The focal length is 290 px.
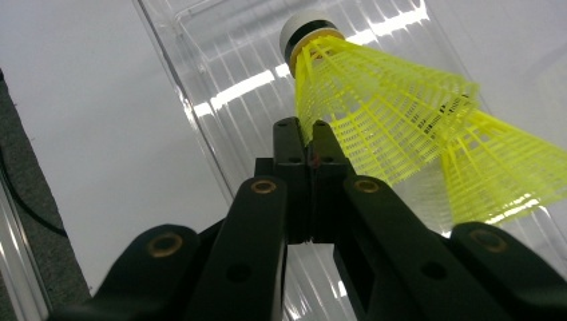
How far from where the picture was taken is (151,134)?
0.580 feet

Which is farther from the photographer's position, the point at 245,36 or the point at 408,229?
the point at 245,36

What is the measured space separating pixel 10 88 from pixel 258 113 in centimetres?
15.9

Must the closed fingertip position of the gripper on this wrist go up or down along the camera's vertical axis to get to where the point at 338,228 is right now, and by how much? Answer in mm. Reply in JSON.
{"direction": "down", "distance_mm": 24}

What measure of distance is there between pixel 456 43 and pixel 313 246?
156mm

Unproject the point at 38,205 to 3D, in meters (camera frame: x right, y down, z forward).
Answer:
(-0.704, 0.127, 0.825)

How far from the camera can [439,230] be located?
0.559 feet

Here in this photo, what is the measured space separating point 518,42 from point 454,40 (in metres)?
0.04

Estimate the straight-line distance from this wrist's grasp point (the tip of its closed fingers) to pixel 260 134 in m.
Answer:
0.07

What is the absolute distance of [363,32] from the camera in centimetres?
18.4

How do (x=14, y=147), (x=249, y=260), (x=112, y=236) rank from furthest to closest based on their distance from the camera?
(x=14, y=147) → (x=112, y=236) → (x=249, y=260)

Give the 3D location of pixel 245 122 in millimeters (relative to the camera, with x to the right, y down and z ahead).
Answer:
(-23, -23, 177)

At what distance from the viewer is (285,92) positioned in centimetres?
17.9

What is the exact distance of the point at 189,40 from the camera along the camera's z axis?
18.3cm

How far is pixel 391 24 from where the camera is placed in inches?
7.27

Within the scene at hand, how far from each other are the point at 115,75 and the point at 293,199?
0.16 metres

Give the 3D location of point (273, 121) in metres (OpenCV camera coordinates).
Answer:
(-0.006, -0.024, 0.178)

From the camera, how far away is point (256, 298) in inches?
1.86

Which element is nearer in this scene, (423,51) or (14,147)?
(423,51)

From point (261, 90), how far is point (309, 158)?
99 mm

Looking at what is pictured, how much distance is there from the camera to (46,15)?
0.611 feet

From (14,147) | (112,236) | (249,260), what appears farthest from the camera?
(14,147)

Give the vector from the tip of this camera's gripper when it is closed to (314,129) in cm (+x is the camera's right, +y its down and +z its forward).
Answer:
(0.7, -0.7, 0.0)

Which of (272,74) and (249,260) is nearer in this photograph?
(249,260)

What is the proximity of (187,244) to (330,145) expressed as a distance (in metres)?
0.06

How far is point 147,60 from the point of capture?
0.18 meters

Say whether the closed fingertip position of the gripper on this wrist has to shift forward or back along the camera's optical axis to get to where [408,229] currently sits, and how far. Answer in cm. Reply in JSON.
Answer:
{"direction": "back", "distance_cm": 4.5}
